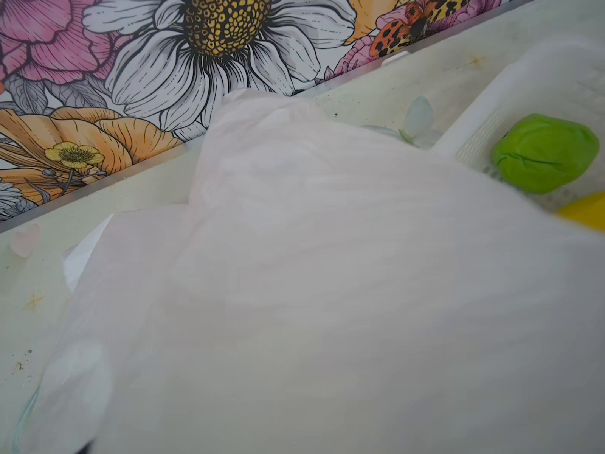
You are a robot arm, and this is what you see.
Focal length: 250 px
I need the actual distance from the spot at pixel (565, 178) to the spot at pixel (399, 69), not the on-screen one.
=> About 23.3 centimetres
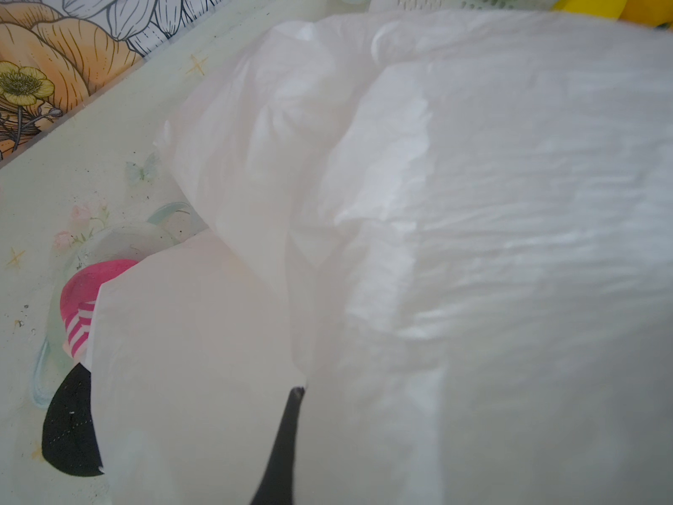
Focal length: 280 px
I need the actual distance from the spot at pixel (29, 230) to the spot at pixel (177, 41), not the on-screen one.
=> About 30.5 centimetres
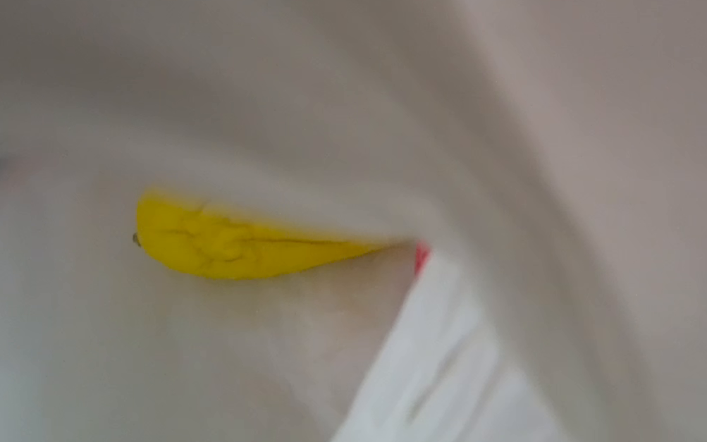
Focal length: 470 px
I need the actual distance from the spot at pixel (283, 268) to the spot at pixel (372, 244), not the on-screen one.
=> About 3.6 centimetres
